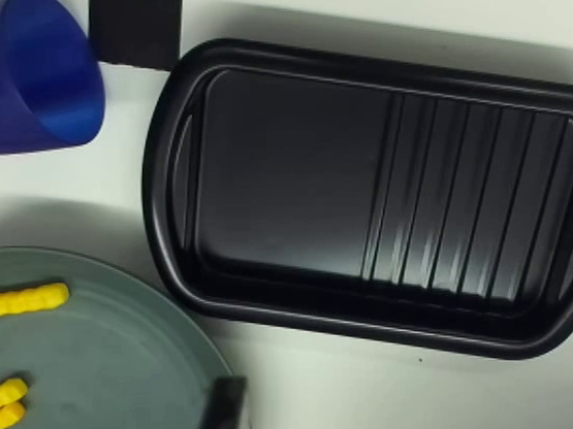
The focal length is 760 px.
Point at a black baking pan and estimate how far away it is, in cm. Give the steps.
Pixel: (388, 197)
Endpoints: (364, 336), (403, 63)
Span in the image = sqrt((403 - 364)^2 + (336 - 63)^2) = 276 px
Actual span ≈ 14.9 cm
Distance = focal length * actual span / span in the image = 760 * 14.9 / 276 = 41.0 cm
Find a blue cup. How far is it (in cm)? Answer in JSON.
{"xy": [3, 96], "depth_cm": 36.7}
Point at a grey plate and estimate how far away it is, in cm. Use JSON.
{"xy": [118, 362], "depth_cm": 48.0}
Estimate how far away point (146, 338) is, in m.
0.470
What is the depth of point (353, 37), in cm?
39.5
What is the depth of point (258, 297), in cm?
43.6
